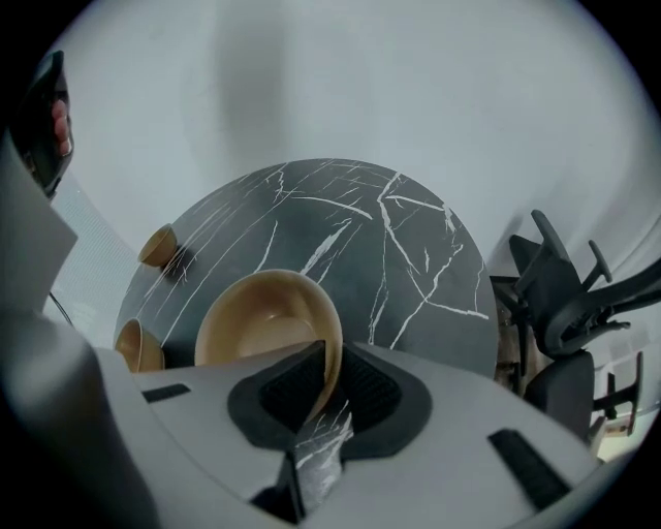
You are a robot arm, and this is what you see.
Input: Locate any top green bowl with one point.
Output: I can't see the top green bowl here.
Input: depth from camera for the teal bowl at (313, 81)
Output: I can't spot any teal bowl.
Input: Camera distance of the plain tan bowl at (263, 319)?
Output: 0.14 metres
